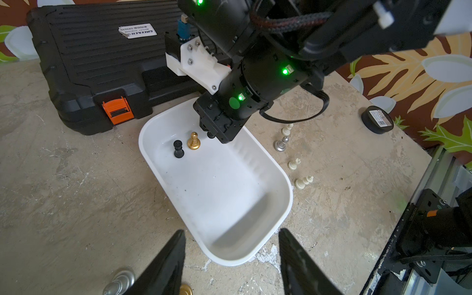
Query: how much to nudge the hand left or right for the gold pawn at x=194, y=141
[A] right 8 cm
[B] left 8 cm
Result: B
Query: what's the forward distance to the gold pawn at x=194, y=141 from the fingertips along the gripper's axis
[A] 23 cm
[B] 216 cm
[C] 102 cm
[D] 48 cm
Result: A
